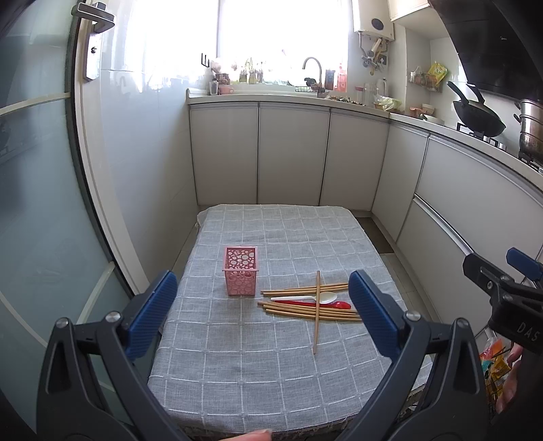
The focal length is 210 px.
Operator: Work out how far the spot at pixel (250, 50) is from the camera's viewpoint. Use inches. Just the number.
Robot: 49.7
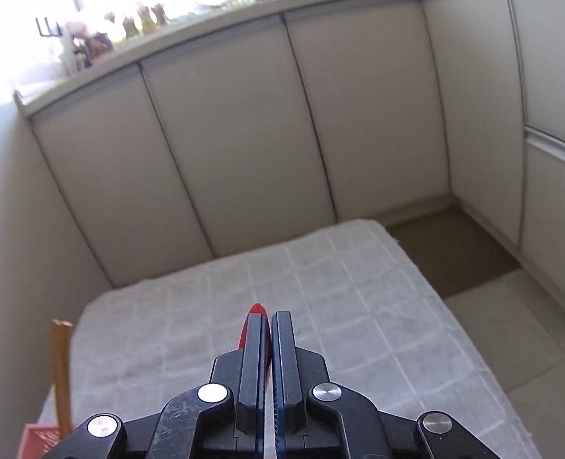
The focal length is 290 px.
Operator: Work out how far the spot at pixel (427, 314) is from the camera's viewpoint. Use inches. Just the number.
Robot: 13.4
